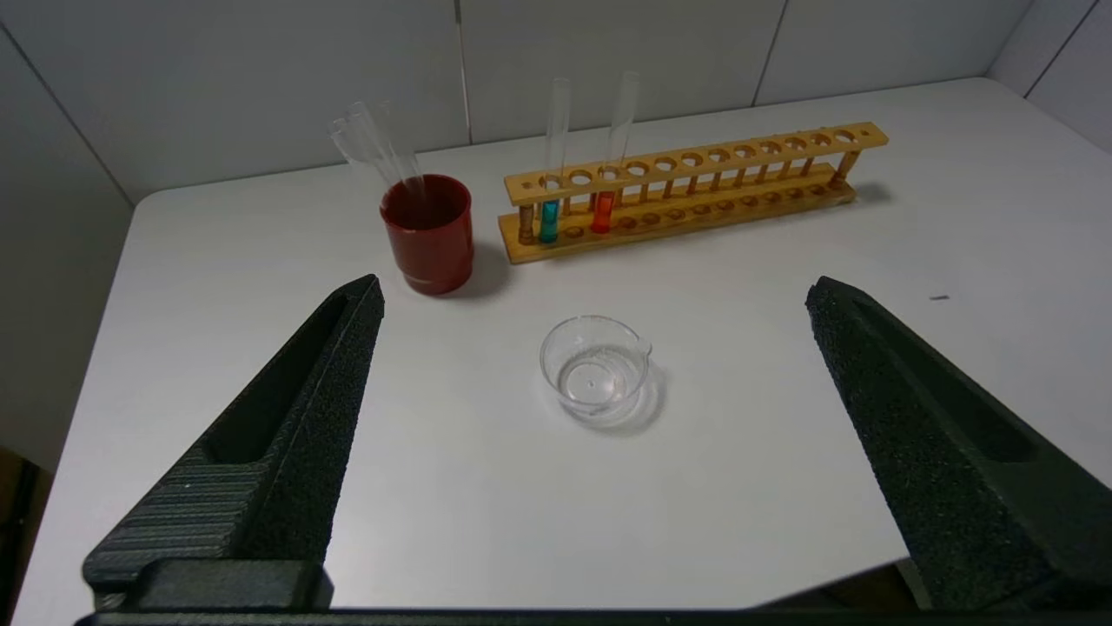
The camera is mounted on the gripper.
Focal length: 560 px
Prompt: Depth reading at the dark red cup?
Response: 19.0 inches

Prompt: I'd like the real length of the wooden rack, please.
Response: 15.7 inches

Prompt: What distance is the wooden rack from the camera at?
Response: 24.1 inches

